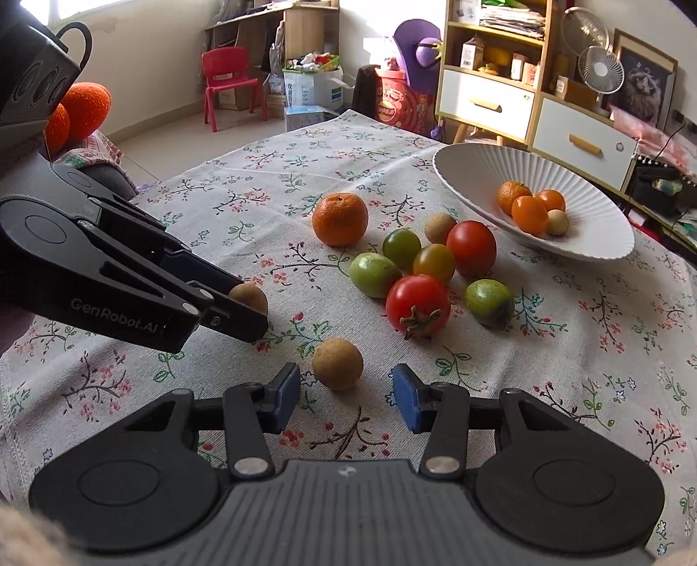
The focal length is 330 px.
**Distance between the small tan fruit @ (337, 360) and the white ribbed plate @ (473, 170) please
No need to be exact.**
About 25 cm.

**I'd like the distance from the camera to the white ribbed plate. No need to be exact.**
About 29 cm.

